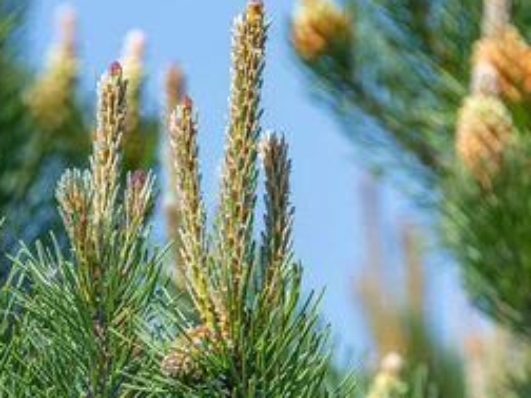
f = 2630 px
Q: Determine the physical width of the pine bud at 239,161.
A: Probably around 11 mm.
Q: What distance is the pine bud at 239,161 from the camera at?
A: About 819 mm.
Q: real length of the pine bud at 239,161?
A: Approximately 104 mm.
